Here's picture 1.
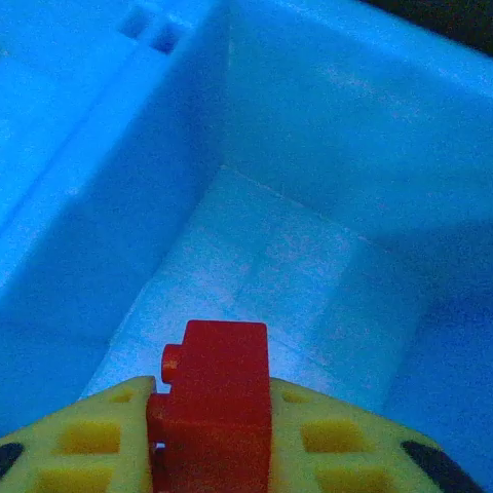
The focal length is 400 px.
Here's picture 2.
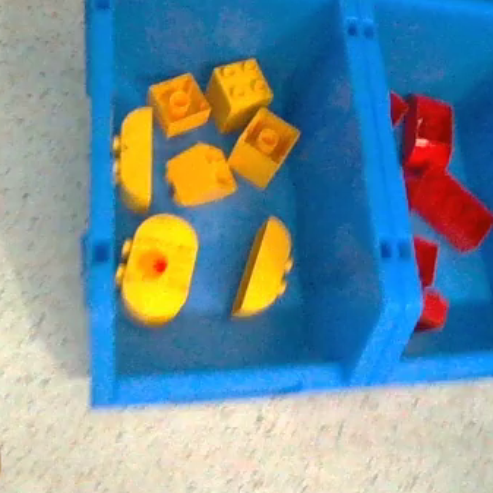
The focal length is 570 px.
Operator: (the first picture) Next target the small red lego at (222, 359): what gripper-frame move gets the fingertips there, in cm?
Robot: Right 0.2 cm, then up 1.7 cm, then back 0.5 cm
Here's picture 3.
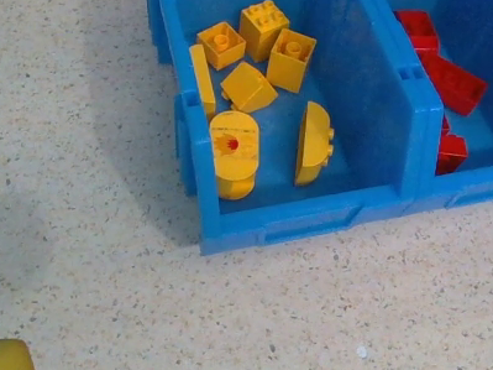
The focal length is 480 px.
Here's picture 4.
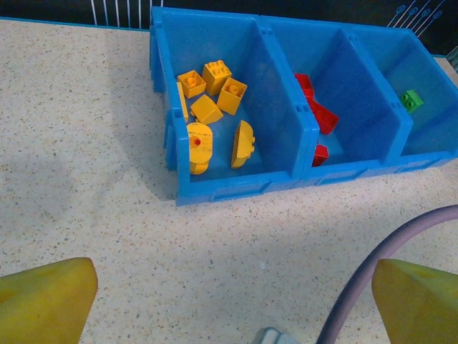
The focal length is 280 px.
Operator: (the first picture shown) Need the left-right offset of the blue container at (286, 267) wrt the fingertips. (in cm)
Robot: Right 3.9 cm
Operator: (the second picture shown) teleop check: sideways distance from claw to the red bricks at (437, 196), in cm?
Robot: Right 12.3 cm
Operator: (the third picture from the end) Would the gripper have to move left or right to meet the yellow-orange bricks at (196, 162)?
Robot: Left
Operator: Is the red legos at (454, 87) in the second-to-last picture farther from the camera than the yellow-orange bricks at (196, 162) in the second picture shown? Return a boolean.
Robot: True
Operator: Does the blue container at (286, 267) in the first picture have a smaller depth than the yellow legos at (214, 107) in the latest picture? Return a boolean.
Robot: True
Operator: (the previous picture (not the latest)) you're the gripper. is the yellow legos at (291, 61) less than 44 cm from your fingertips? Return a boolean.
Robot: True
